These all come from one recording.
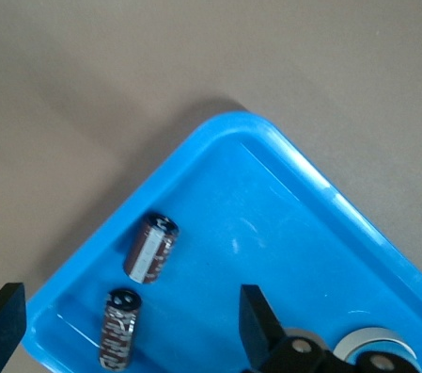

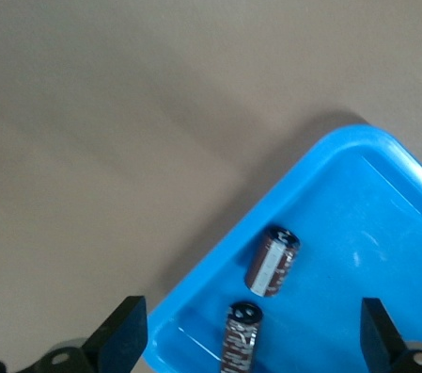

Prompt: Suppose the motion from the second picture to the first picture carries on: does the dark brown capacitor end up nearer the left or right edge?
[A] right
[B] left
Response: [B]

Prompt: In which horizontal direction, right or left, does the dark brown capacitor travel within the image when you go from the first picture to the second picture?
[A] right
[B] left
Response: [A]

